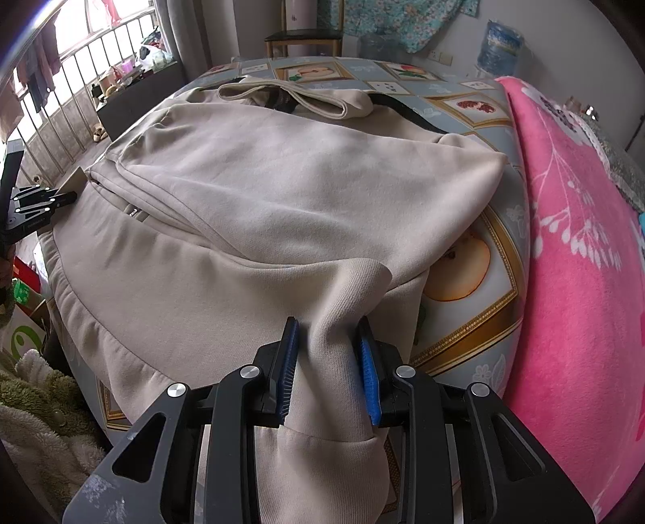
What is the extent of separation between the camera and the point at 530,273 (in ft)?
0.53

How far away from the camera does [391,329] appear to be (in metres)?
0.12

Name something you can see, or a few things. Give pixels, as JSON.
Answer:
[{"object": "pink blanket", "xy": [572, 250]}]

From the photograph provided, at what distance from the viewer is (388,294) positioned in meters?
0.12

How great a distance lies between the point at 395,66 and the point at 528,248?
46.4 centimetres

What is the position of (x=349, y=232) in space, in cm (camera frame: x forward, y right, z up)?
(14.5, 1.2, 1.9)

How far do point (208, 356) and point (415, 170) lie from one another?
0.19m

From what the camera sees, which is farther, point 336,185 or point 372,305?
point 336,185

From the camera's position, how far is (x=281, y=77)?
1.117 ft

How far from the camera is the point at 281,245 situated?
13.6cm

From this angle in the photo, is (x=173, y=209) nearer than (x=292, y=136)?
Yes

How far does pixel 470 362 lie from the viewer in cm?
11.5

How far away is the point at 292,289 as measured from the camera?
0.12 m

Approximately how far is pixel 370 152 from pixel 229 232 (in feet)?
0.41

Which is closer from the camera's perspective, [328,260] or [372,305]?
[372,305]

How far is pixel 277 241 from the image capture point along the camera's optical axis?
0.14m

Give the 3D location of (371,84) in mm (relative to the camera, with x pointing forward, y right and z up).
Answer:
(323, 70, 295)

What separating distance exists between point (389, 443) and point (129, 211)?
0.27 meters
